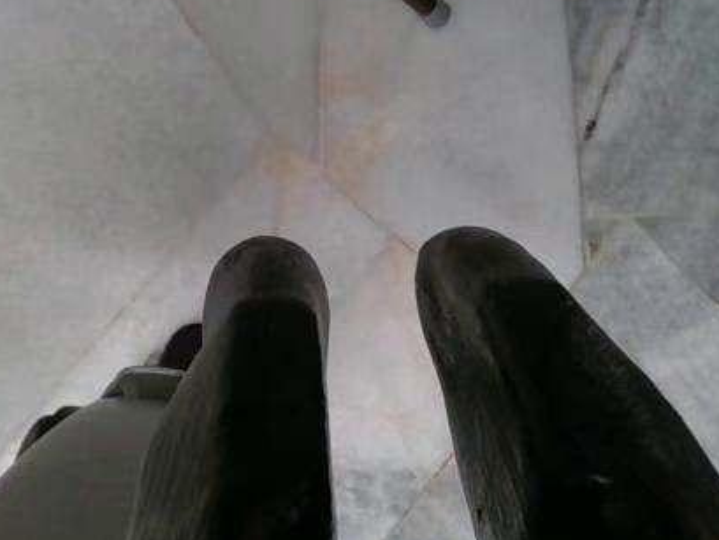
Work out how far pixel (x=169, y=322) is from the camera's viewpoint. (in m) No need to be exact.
about 0.63 m
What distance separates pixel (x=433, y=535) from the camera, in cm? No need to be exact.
about 67 cm
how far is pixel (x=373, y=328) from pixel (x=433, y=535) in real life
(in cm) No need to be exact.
about 20 cm
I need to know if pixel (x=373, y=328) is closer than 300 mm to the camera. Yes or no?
no
